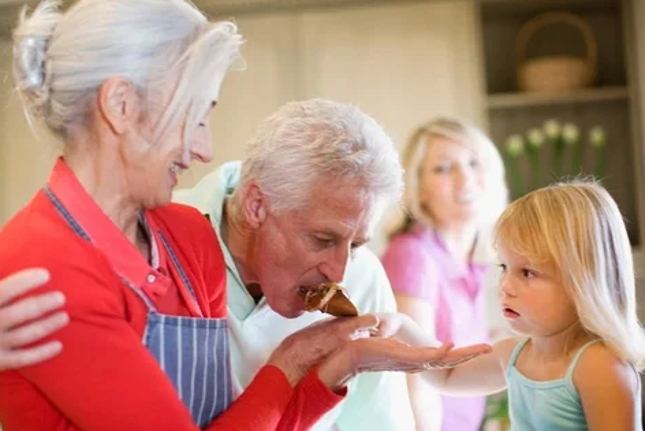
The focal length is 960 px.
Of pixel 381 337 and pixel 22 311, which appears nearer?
pixel 22 311

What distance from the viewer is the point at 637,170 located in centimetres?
275

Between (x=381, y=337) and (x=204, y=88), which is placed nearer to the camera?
(x=204, y=88)

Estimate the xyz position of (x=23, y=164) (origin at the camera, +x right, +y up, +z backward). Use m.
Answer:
(-0.91, 0.15, -2.92)

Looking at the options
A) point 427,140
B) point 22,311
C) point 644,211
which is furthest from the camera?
point 644,211

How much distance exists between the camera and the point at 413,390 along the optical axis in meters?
1.62

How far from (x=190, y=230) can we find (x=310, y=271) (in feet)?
0.49

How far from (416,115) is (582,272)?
6.26 feet

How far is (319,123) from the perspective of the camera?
1065 mm

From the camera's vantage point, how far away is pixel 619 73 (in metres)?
2.94

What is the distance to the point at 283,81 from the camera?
9.32ft

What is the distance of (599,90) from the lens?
2.75 meters

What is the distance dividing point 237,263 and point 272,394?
12.3 inches

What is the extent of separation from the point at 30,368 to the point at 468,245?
1342mm

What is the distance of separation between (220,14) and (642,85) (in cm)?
124

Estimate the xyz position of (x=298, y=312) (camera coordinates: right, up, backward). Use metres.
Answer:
(-0.03, -0.11, -1.11)

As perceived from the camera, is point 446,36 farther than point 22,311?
Yes

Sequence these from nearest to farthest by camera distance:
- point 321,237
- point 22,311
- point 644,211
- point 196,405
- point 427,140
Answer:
point 22,311
point 196,405
point 321,237
point 427,140
point 644,211

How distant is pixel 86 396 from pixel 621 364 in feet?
1.63

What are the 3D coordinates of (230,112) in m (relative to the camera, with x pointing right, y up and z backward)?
(-0.28, 0.31, -2.86)

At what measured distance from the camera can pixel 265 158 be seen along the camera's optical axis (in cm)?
108

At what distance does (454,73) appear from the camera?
9.15 feet

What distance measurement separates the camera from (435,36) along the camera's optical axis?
2803 millimetres
